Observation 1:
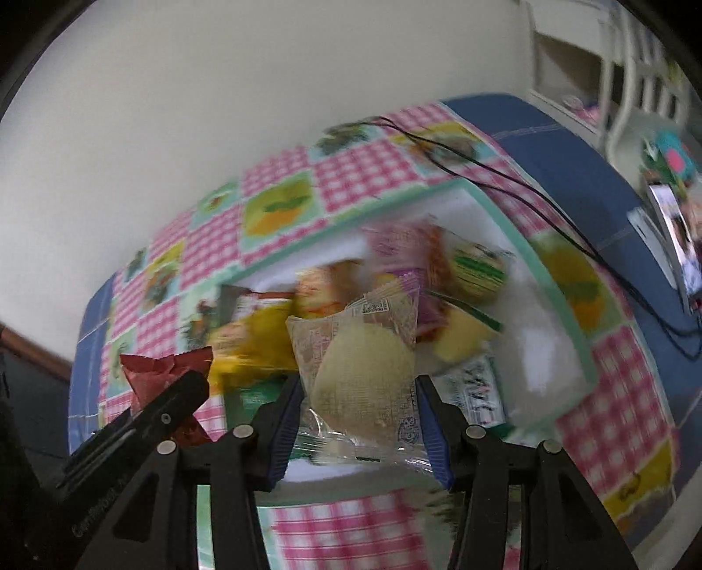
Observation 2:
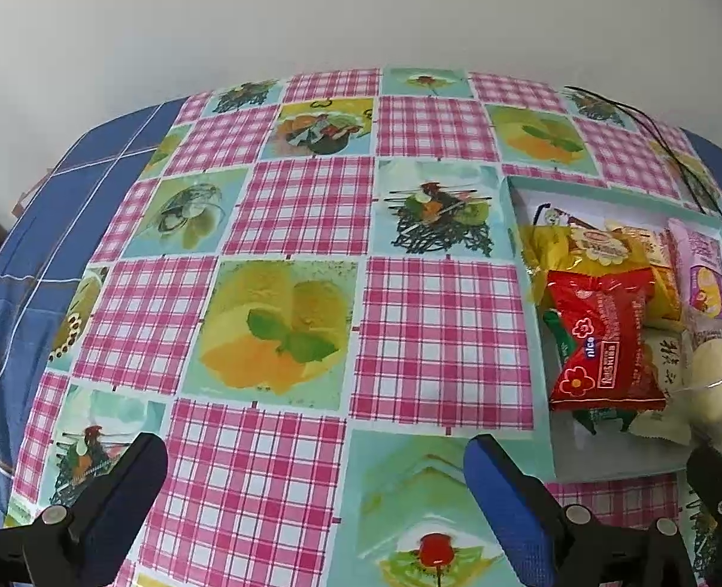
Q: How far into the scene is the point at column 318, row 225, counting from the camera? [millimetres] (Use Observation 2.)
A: About 305mm.
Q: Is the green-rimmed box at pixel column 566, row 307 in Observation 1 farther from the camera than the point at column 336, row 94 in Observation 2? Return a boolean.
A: False
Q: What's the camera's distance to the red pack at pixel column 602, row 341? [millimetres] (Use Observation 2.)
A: About 156mm.
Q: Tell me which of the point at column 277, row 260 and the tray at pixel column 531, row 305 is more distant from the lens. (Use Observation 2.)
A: The point at column 277, row 260.
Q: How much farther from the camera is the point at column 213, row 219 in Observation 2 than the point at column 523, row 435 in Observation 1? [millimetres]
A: 173mm.
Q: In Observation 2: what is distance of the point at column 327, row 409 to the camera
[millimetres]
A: About 218mm.
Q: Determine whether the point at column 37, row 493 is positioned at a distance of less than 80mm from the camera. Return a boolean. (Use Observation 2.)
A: False
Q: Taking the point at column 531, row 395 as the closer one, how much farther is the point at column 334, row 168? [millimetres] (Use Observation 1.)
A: About 179mm.
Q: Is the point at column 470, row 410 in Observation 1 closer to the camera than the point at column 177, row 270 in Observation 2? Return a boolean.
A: True
